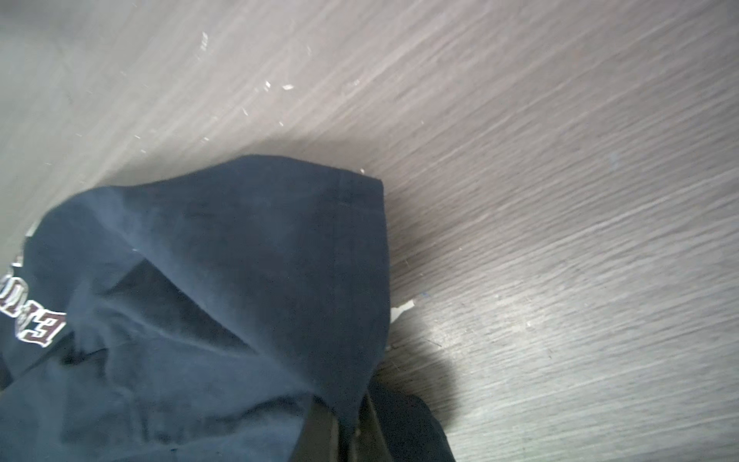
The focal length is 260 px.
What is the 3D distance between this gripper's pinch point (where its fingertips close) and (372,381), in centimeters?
9.1

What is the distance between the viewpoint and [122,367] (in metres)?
0.22

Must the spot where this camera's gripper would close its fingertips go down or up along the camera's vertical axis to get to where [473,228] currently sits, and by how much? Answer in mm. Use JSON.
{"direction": "up", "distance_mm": 52}

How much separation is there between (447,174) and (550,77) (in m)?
0.07

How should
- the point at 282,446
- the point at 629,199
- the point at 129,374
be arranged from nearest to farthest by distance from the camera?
the point at 629,199 → the point at 282,446 → the point at 129,374

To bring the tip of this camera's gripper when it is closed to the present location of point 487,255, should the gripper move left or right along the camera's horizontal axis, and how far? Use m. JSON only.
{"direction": "right", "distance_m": 0.077}

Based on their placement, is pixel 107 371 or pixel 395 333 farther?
pixel 107 371

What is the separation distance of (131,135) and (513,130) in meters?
0.32

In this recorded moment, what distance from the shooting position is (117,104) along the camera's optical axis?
0.808ft

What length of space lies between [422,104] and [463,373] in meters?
0.15

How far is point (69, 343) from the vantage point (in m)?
0.26

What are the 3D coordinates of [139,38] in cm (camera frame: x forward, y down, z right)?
(23.0, -16.1, -19.3)

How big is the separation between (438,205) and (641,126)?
97 mm

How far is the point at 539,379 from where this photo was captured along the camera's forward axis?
0.473 ft

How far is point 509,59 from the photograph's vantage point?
5.43 inches

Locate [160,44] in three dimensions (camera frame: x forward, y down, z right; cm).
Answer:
(22.1, -15.1, -16.7)

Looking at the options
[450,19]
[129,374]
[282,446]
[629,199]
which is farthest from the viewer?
[129,374]

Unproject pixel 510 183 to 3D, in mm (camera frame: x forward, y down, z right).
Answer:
(142, -25, 85)

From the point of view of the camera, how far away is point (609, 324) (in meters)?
0.13

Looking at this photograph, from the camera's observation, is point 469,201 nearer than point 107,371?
Yes

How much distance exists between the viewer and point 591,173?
13.0cm

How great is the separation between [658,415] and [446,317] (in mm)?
106

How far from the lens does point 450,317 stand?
0.16 metres

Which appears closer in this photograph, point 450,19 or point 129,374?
point 450,19

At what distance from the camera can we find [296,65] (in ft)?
0.59

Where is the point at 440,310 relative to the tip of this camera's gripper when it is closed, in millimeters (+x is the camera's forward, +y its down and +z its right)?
(65, -5, 53)

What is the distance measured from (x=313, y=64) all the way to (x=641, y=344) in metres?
0.24
